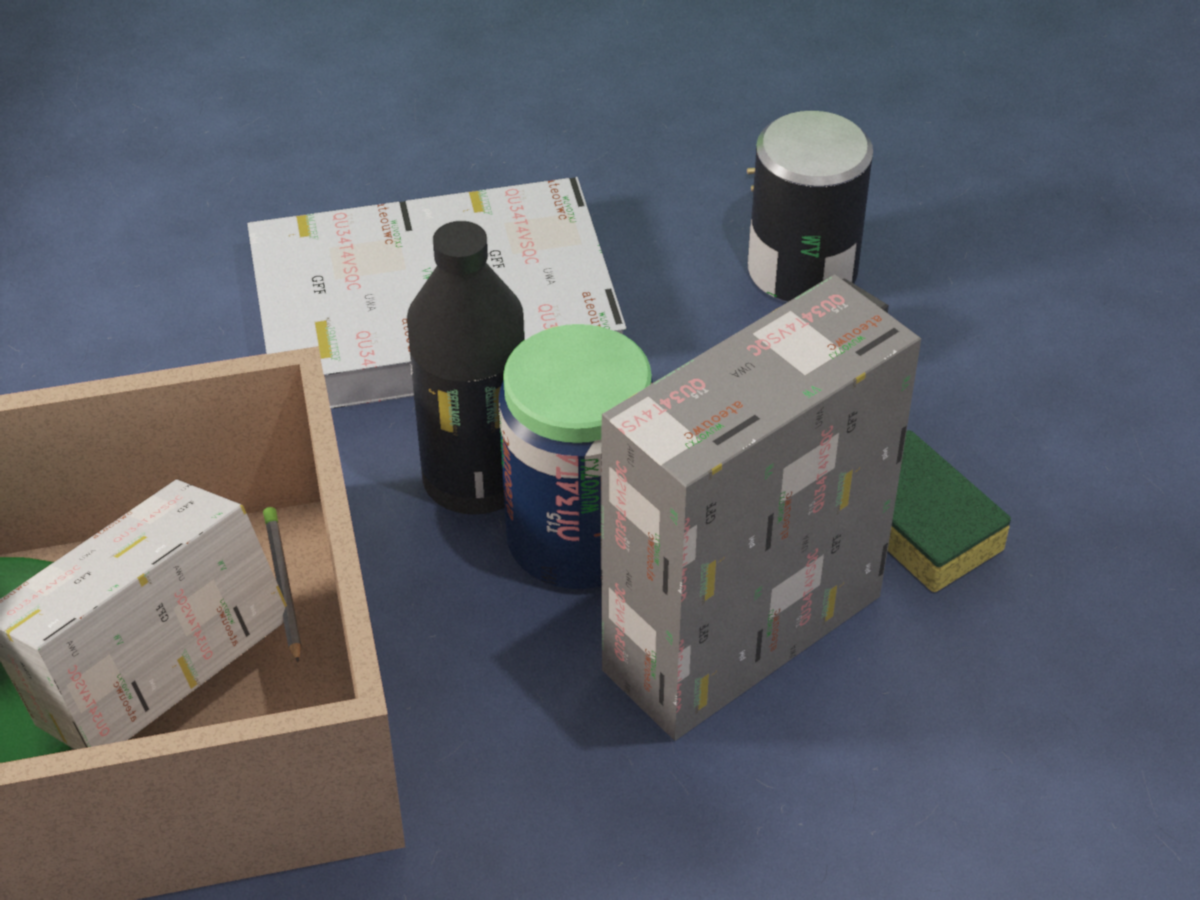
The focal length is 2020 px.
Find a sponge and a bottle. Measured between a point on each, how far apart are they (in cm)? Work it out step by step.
Sponge: pixel (941, 519), depth ≈ 117.5 cm
Bottle: pixel (462, 369), depth ≈ 112.6 cm
Difference across the image ≈ 28.8 cm
Depth difference = 117.5 − 112.6 = 4.9 cm
Total distance = √(difference across the image² + depth difference²) = √(28.8² + 4.9²) = 29.2 cm
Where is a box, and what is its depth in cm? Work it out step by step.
Location: (751, 501)
Edges: (602, 602), (913, 384)
Size in the image = √((913 − 602)² + (602 − 384)²) = 380 px
True size ≈ 20.2 cm
Depth = focal length × true size / size in the image = 2020 × 20.2 / 380 = 107.4 cm
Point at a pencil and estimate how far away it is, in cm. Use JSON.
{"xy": [282, 580], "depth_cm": 111.3}
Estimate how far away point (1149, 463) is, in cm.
124.4
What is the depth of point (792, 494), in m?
1.026
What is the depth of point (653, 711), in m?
1.107
